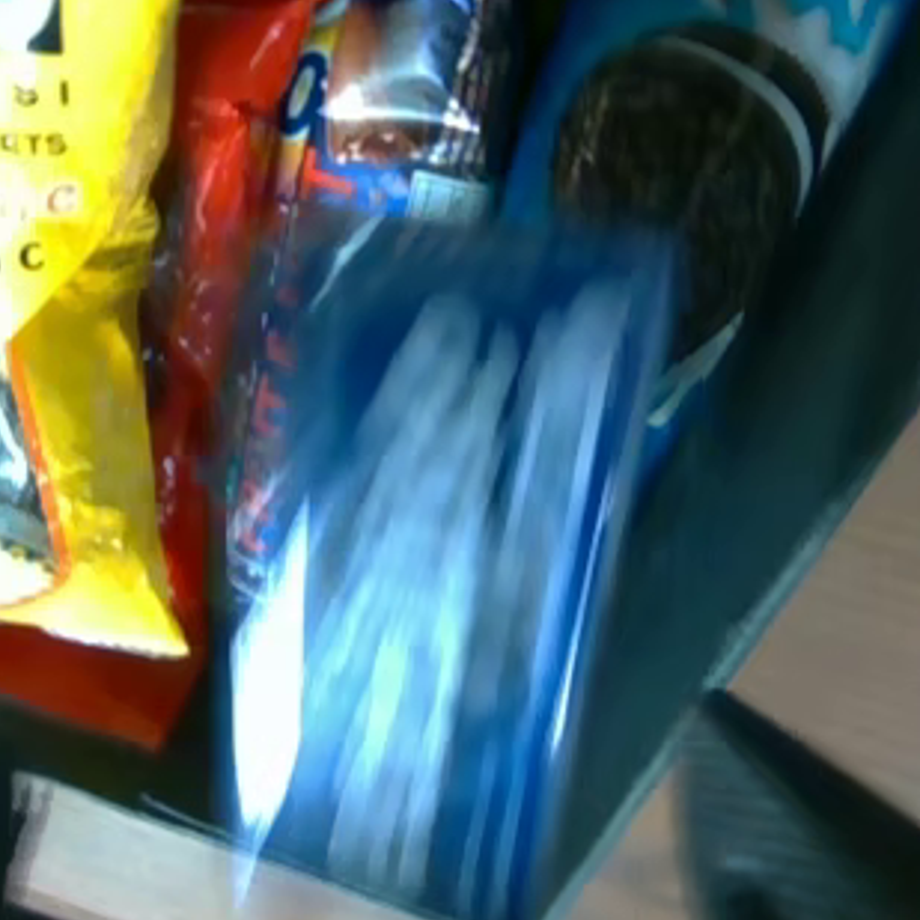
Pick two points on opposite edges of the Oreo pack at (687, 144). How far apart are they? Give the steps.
Physical size: about 3.9 cm
Endpoints: (546, 68), (803, 206)
Size in pixels = sqrt((803 - 546)^2 + (206 - 68)^2) = 292 px
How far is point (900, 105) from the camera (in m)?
0.12
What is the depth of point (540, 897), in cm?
16.2
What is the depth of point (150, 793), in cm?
18.2
